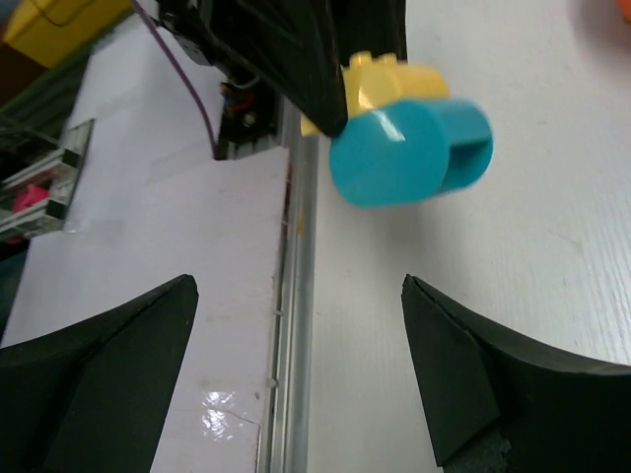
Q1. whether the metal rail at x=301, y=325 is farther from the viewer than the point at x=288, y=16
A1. Yes.

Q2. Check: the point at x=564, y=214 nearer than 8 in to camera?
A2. No.

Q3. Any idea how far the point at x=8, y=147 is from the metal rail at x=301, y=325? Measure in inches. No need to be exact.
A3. 137 in.

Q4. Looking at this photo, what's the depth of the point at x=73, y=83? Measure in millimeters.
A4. 3294 mm.

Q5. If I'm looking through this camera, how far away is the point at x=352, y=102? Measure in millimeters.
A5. 160 mm.

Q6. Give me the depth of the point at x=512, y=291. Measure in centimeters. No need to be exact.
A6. 27 cm.

